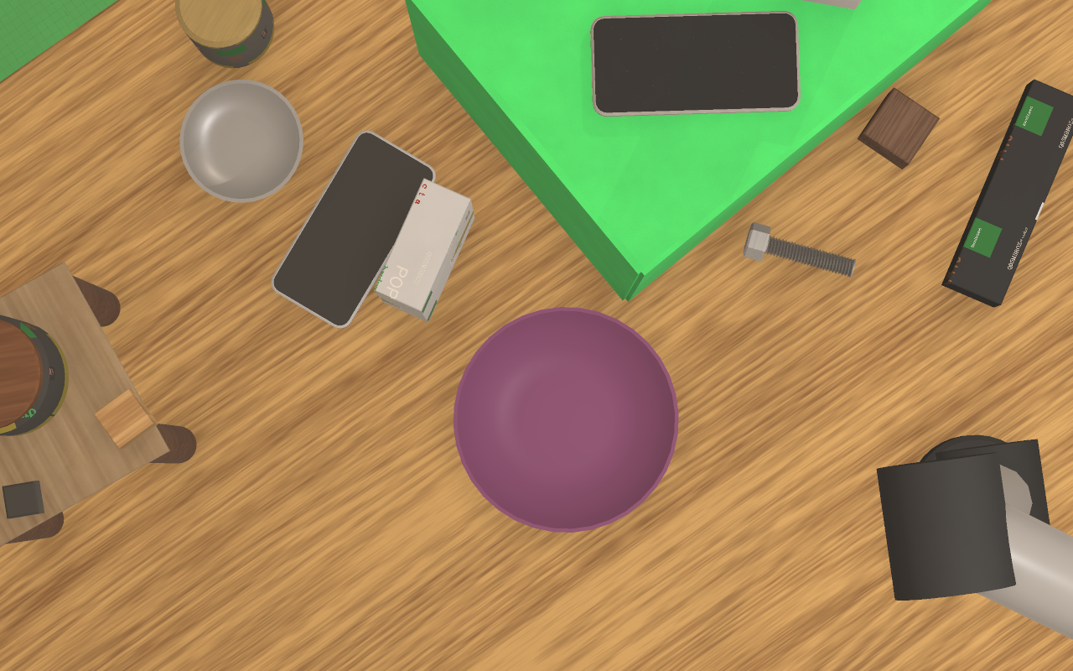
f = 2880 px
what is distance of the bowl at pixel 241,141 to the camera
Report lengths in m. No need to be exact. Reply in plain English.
Estimated at 2.3 metres.

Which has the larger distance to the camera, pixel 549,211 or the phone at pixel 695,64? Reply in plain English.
Pixel 549,211 sits farther back.

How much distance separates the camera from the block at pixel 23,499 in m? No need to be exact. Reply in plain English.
Approximately 2.0 metres.

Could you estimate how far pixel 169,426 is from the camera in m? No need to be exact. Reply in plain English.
2.2 metres.

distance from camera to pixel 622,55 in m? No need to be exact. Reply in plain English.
Looks like 2.0 metres.

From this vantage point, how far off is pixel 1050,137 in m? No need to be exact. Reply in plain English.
That's 2.3 metres.

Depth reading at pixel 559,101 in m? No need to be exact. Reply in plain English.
Estimated at 2.0 metres.

